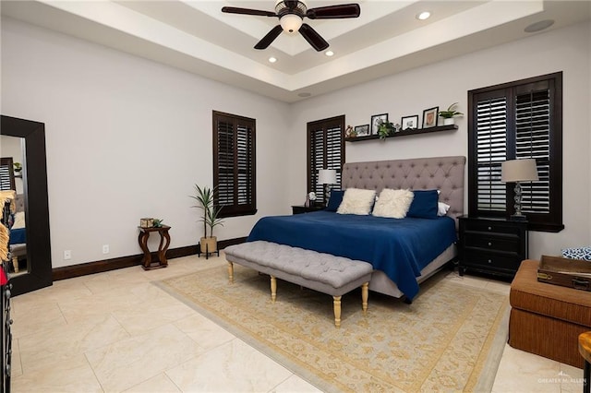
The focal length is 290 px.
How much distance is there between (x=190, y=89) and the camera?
4.83 meters

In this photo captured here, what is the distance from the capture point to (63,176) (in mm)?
3592

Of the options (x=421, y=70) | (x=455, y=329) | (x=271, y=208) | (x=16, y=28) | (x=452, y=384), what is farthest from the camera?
(x=271, y=208)

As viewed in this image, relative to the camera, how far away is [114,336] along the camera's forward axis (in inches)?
89.7

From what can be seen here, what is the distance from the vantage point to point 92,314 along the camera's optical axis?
266 centimetres

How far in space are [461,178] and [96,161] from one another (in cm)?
499

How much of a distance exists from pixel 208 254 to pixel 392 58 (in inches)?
163

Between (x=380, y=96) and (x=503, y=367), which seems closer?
(x=503, y=367)

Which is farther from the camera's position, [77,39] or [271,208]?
[271,208]

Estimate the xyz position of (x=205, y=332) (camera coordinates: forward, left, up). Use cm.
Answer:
(234, 73, -110)

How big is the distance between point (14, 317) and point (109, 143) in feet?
7.48

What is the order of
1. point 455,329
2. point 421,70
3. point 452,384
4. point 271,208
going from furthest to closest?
point 271,208, point 421,70, point 455,329, point 452,384

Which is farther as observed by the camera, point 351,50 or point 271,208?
point 271,208

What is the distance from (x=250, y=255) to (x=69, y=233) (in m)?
2.42

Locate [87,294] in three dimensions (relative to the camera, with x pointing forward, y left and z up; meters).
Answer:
(3.13, 2.24, -1.06)

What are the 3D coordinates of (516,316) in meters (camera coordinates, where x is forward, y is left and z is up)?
(2.07, -1.57, -0.86)

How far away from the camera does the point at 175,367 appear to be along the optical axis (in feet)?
6.21

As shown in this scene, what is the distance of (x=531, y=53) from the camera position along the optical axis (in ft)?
11.9

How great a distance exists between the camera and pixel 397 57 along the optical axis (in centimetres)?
418

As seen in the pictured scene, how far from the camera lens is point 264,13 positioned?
2.78 meters

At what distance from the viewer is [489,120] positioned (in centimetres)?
395

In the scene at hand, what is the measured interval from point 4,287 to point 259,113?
17.1ft

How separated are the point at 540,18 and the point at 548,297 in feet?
10.2
